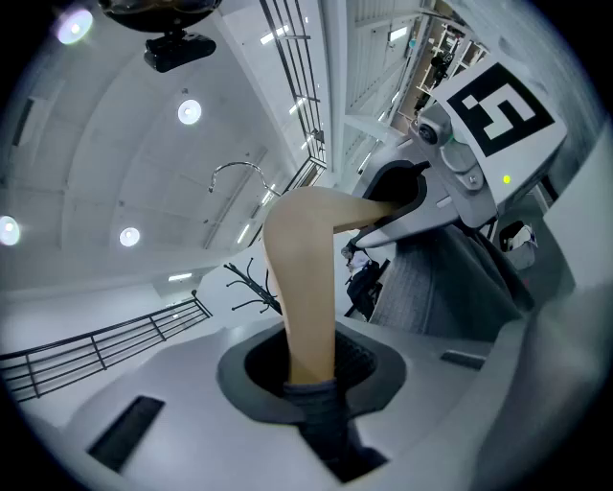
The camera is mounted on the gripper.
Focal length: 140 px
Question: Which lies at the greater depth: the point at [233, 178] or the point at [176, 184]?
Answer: The point at [233, 178].

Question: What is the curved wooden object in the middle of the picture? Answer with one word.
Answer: Hanger

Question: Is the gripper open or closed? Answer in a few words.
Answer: Closed, holding something

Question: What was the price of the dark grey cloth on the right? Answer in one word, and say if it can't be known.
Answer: Unknown

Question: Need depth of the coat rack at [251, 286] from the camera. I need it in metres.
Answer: 0.91 metres.

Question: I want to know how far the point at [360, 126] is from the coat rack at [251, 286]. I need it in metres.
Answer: 3.13 metres.

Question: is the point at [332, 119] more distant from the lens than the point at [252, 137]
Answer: No.

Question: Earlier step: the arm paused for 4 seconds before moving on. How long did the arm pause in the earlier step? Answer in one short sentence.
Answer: The arm paused for 4 seconds.

